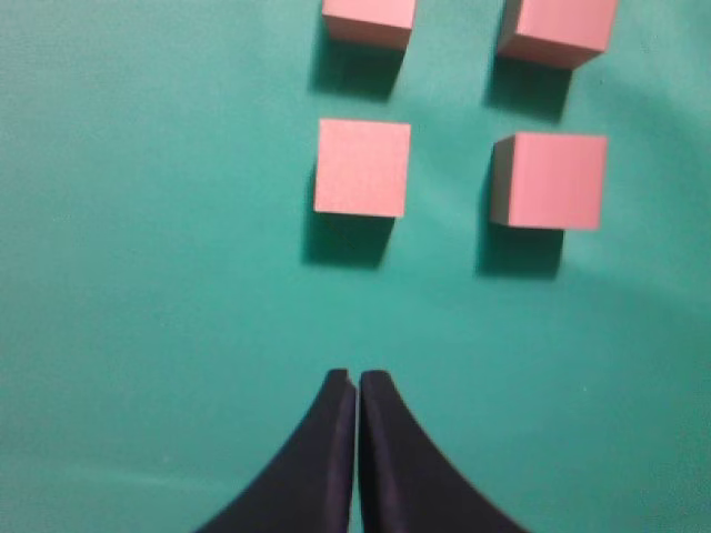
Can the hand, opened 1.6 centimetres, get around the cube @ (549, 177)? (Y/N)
N
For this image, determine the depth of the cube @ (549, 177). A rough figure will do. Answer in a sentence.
It's roughly 18 centimetres from the lens.
